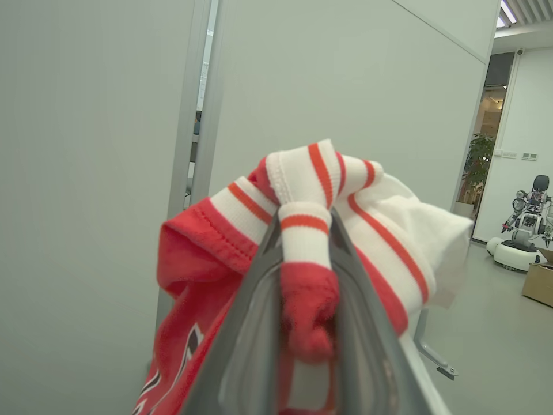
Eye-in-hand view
distant one of the surface at (105,289), the surface at (511,276): The surface at (511,276)
the surface at (56,219) z distance from camera: 52.9 centimeters
the surface at (529,305) depth: 208.3 centimeters
the surface at (137,328) distance from lens: 65.0 centimeters
camera-to-surface at (157,89) distance: 55.4 centimeters
the surface at (10,402) depth: 55.6 centimeters
Euclidean distance the surface at (157,89) to the surface at (137,328): 51.5 centimeters
